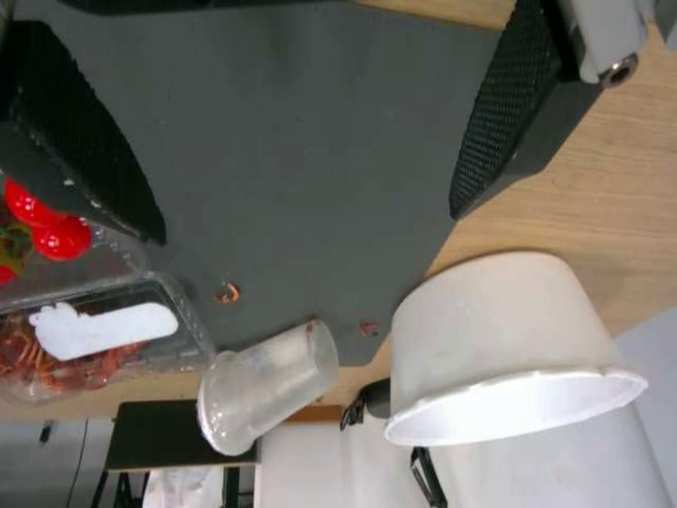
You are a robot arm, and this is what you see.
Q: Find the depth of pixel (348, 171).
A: 22.5 centimetres
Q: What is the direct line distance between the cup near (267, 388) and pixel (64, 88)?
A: 31.4 centimetres
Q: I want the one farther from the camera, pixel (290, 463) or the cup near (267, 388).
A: pixel (290, 463)
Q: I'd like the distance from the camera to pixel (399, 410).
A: 29.2 centimetres
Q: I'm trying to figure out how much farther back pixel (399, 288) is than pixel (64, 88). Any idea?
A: 26.9 centimetres
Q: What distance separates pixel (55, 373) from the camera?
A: 31.6 centimetres
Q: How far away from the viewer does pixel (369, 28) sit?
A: 16.1 centimetres
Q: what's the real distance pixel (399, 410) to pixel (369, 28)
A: 22.8 centimetres
